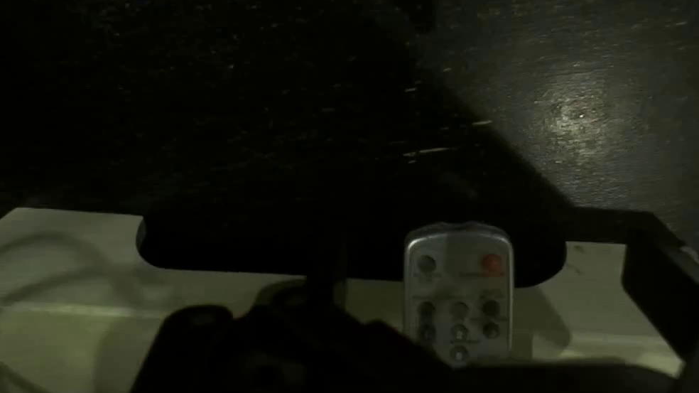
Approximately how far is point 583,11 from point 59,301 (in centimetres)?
29.2

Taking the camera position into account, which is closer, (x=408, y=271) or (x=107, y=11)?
(x=408, y=271)

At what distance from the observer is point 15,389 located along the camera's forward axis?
0.279 m

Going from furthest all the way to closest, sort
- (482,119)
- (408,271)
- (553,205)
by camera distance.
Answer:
(553,205) → (482,119) → (408,271)

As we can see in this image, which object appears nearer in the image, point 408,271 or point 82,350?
point 408,271

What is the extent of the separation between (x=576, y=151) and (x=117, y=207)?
0.275 meters

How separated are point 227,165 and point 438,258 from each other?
150 millimetres

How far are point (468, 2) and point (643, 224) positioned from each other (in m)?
0.175

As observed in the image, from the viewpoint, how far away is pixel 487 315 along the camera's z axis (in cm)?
22.0

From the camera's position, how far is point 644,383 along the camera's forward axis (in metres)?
0.089

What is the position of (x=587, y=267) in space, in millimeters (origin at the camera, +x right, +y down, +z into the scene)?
(137, 41, 292)

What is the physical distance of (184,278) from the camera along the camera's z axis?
0.274 metres

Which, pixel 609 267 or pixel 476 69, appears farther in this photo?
pixel 609 267

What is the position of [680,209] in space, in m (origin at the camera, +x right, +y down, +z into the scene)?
(0.201, 0.008, 0.301)

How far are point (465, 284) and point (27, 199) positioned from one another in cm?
27.1

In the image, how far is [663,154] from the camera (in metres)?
0.287

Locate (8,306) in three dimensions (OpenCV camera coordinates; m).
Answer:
(-0.157, 0.051, 0.256)

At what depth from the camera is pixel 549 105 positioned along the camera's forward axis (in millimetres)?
279

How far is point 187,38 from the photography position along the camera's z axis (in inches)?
10.93

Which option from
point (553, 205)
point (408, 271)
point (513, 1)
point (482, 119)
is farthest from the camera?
point (553, 205)

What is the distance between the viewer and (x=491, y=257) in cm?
21.2

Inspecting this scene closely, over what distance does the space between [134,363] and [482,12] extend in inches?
9.69

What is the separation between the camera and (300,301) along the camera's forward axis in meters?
0.117
